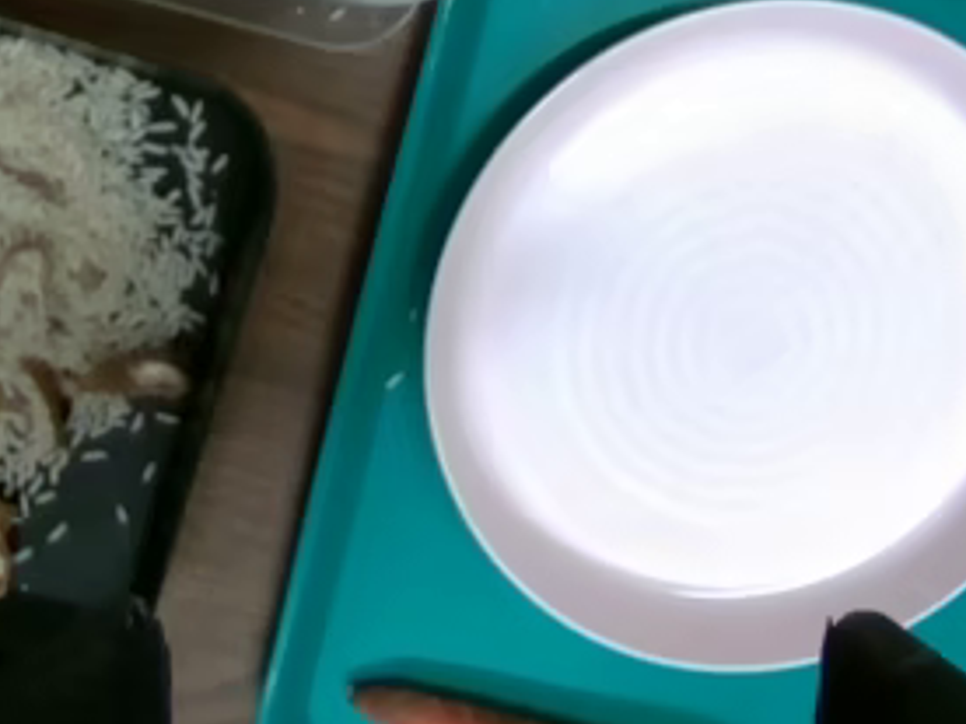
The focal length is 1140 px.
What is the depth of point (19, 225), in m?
0.29
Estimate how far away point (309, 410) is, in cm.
31.7
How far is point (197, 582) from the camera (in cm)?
32.3
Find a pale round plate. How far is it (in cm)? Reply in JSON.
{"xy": [761, 351], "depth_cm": 31.7}
